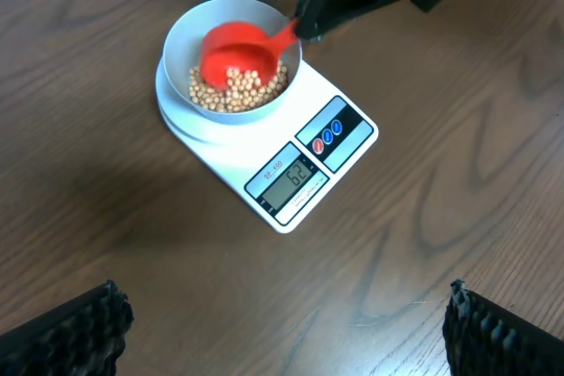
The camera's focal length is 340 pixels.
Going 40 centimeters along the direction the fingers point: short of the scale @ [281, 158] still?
No.
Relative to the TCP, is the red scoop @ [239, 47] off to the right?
No.
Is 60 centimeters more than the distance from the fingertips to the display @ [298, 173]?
Yes.
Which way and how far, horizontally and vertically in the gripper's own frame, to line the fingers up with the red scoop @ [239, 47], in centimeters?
Left: 4.0 centimeters, up: 5.4 centimeters.
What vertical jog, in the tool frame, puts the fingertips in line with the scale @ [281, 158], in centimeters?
Down: 5.0 centimeters.
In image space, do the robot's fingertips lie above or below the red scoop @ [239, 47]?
Below.
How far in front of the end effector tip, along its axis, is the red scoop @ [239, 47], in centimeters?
22.7 centimeters.
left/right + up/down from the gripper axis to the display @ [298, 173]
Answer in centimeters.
Right: 0.9 centimeters, down: 6.3 centimeters.
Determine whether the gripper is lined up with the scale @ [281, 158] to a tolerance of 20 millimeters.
No.
